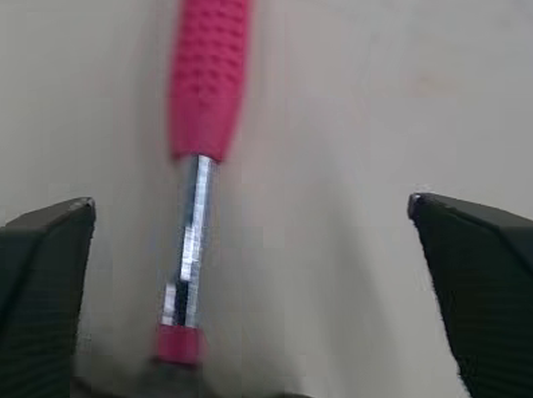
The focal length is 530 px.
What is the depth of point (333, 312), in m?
0.129
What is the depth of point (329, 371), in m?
0.124
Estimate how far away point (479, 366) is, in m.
0.079
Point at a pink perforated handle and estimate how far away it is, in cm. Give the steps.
Location: (206, 89)
Opposite edges: (183, 2), (250, 9)
Apparent span = sqrt((250 - 183)**2 + (9 - 2)**2) = 67 px
Actual span ~ 1.9 cm
Depth = focal length * actual span / apparent span = 530 * 1.9 / 67 = 15.0 cm
